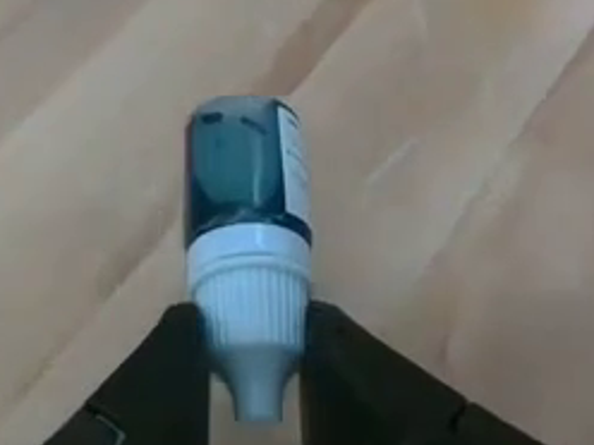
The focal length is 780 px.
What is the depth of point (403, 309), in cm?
13.3
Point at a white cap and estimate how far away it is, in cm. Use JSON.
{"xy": [247, 259], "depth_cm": 10.1}
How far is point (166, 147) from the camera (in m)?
0.162
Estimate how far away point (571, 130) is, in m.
0.148
